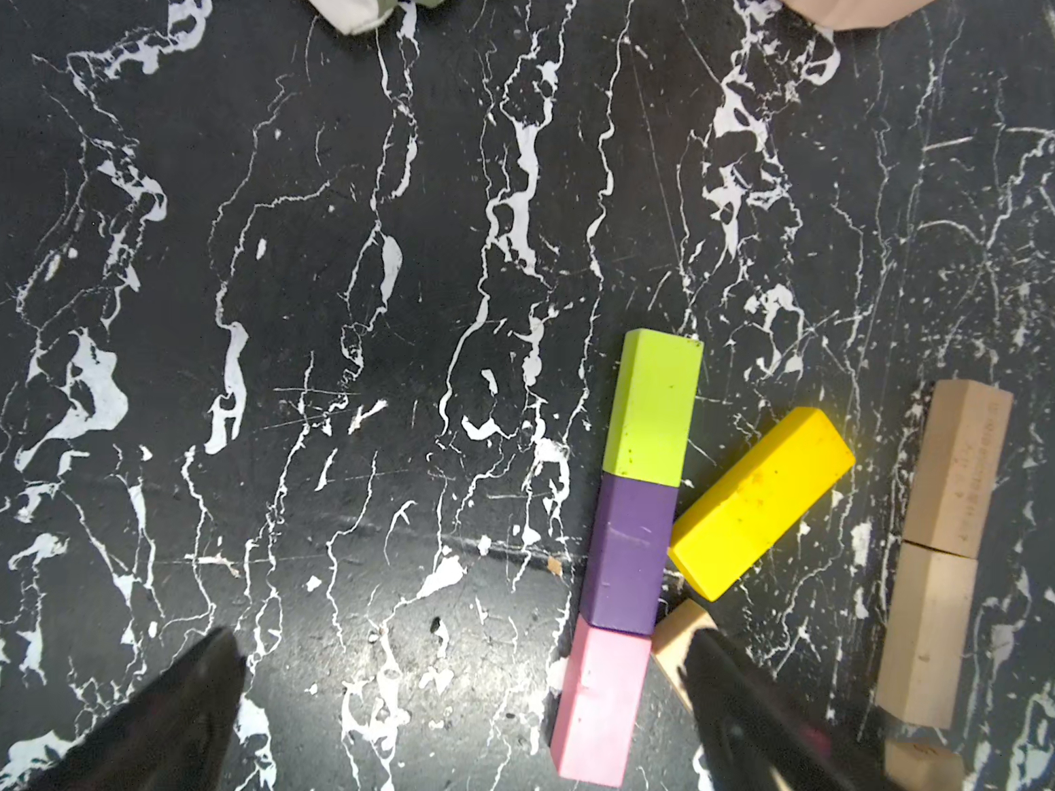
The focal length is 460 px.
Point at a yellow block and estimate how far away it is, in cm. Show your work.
Pixel: (735, 522)
Opposite edges: (682, 573), (834, 427)
Size in the image = sqrt((834 - 682)**2 + (573 - 427)**2) = 211 px
True size ~ 9.2 cm
Depth = focal length * true size / size in the image = 460 * 9.2 / 211 = 20.1 cm
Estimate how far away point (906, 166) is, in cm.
22.4
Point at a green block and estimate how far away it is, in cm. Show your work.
Pixel: (662, 359)
Opposite edges: (640, 479), (665, 333)
Size in the image = sqrt((665 - 640)**2 + (479 - 333)**2) = 148 px
True size ~ 5.9 cm
Depth = focal length * true size / size in the image = 460 * 5.9 / 148 = 18.3 cm
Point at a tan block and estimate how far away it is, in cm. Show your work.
Pixel: (956, 466)
Opposite edges: (938, 549), (976, 382)
Size in the image = sqrt((976 - 938)**2 + (549 - 382)**2) = 171 px
True size ~ 7.5 cm
Depth = focal length * true size / size in the image = 460 * 7.5 / 171 = 20.2 cm
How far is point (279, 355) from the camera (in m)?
0.194
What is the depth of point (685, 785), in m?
0.214
